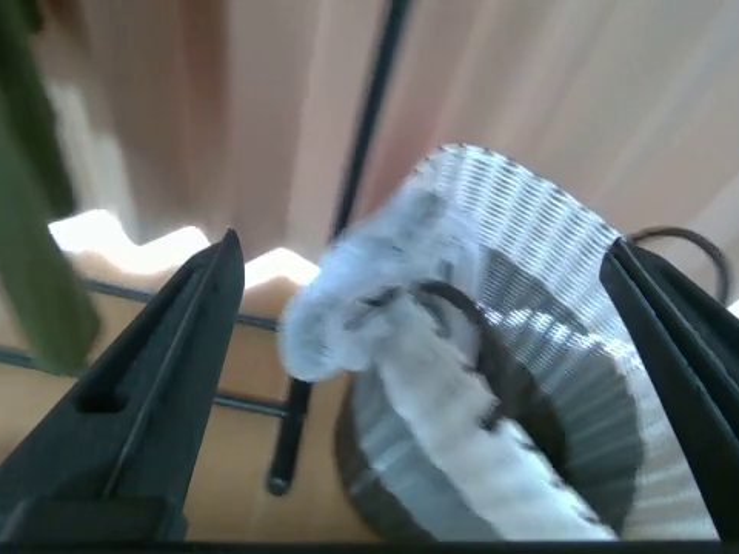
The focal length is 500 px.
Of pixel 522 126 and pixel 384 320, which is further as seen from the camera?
pixel 522 126

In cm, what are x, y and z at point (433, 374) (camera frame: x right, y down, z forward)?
(5.5, 8.3, 42.3)

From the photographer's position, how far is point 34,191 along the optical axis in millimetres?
421

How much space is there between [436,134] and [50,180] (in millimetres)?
463

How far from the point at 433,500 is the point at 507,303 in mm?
305

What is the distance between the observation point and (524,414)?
2.405 ft

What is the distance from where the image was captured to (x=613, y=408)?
0.603 m

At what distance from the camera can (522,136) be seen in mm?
690

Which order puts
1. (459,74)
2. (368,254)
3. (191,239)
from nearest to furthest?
1. (368,254)
2. (459,74)
3. (191,239)

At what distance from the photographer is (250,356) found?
818 mm

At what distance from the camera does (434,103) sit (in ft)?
2.173

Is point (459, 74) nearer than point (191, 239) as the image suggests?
Yes

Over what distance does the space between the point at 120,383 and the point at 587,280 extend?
24.98 inches

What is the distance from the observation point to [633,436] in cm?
56.1

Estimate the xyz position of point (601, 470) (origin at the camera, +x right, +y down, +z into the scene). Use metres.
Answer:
(0.283, 0.236, 0.596)

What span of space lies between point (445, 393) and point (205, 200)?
0.597m

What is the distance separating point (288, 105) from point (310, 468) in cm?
52.0

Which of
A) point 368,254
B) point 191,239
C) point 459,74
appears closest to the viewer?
point 368,254

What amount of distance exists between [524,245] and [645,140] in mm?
224

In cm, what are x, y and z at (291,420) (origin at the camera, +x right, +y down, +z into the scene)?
(-11.8, 22.0, 76.8)

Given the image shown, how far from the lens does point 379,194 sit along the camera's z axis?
2.600ft

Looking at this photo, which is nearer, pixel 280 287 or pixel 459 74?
pixel 459 74

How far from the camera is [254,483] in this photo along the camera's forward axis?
0.707 metres
